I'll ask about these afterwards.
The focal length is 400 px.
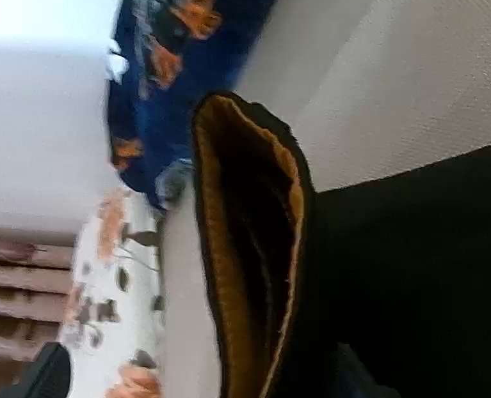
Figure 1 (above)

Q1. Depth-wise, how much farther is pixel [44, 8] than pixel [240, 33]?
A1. 4.0 inches

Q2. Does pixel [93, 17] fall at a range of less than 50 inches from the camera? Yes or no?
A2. yes

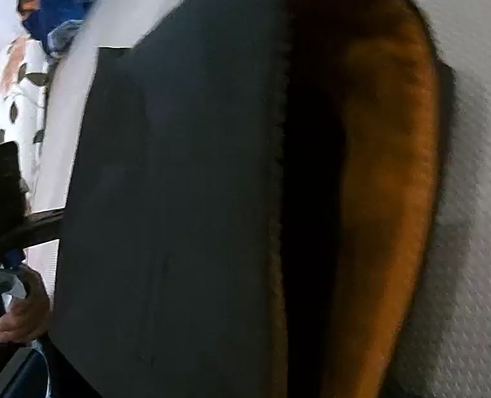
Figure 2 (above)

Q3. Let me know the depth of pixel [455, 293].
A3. 3.7 inches

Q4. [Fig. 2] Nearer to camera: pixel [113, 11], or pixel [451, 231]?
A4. pixel [451, 231]

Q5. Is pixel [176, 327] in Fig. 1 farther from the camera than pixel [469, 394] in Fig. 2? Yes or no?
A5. yes

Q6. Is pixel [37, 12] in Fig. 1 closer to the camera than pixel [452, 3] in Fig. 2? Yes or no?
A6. no

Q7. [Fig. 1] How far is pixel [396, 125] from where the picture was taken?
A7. 9.3 inches

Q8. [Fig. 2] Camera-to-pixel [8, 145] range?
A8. 13.3 inches

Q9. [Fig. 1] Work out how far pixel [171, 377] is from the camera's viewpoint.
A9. 25.2 inches

